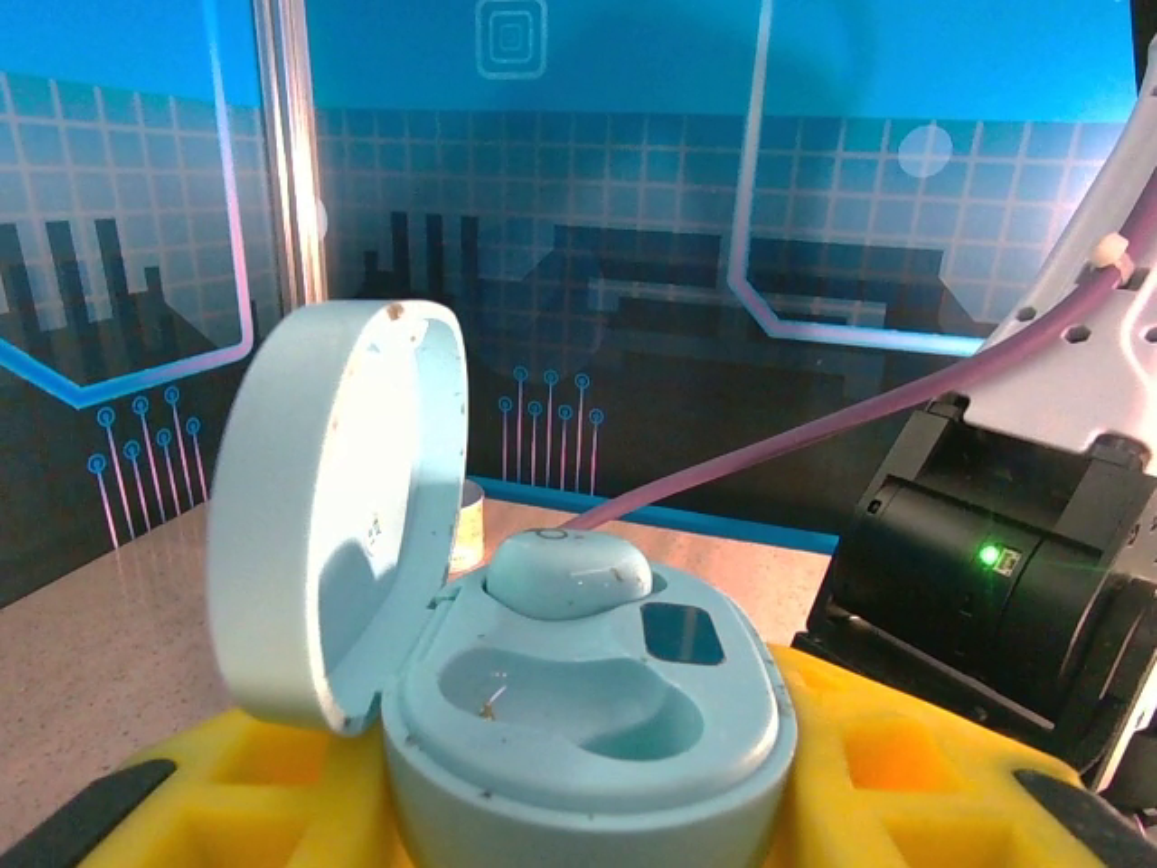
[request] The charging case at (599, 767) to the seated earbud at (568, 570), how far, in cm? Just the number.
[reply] 3.2
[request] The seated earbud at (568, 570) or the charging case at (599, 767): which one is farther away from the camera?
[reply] seated earbud
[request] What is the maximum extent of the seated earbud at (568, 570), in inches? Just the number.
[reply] 0.8
